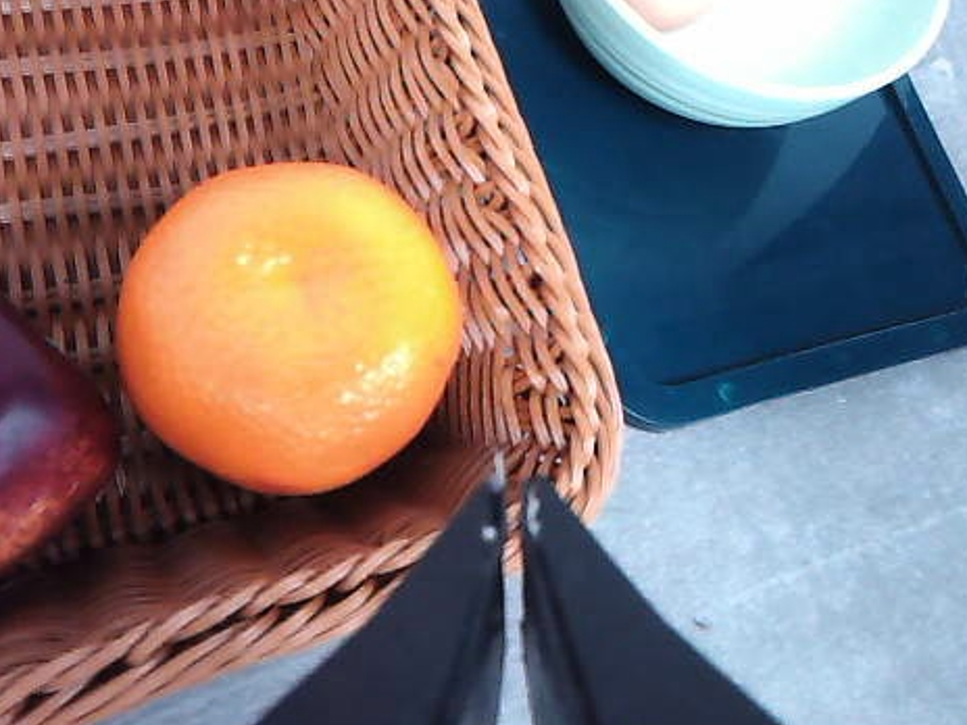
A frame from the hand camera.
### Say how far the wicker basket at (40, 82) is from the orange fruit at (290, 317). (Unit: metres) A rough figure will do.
0.12 metres

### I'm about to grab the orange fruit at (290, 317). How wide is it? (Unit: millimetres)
Something like 72 millimetres.

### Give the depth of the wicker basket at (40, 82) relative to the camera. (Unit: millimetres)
The wicker basket at (40, 82) sits about 262 millimetres away.

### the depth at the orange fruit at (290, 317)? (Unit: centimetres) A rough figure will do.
The camera is 20 centimetres from the orange fruit at (290, 317).

